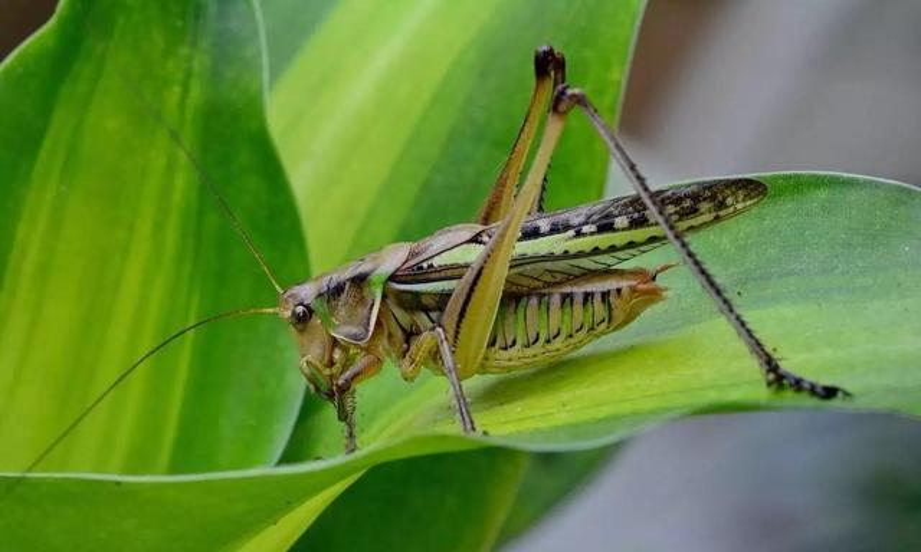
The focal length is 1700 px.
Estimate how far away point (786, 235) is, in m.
0.11
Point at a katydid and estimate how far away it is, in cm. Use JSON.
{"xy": [498, 276], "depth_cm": 12.1}
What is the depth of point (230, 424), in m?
0.12
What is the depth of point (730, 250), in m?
0.11
